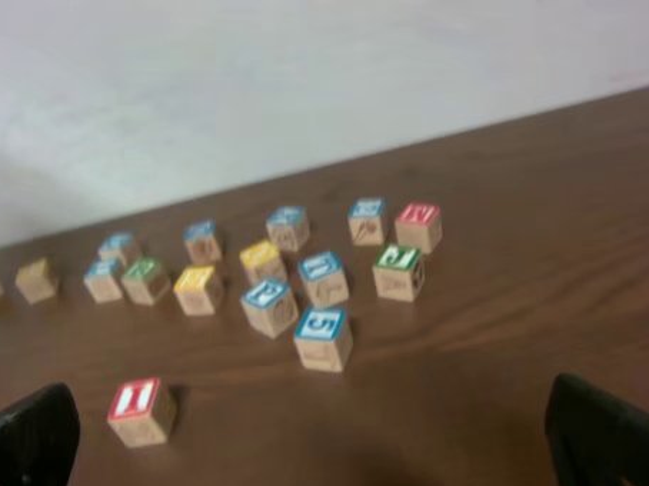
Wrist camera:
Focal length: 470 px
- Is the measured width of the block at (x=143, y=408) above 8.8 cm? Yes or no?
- no
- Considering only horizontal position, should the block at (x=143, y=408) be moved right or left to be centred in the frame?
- right
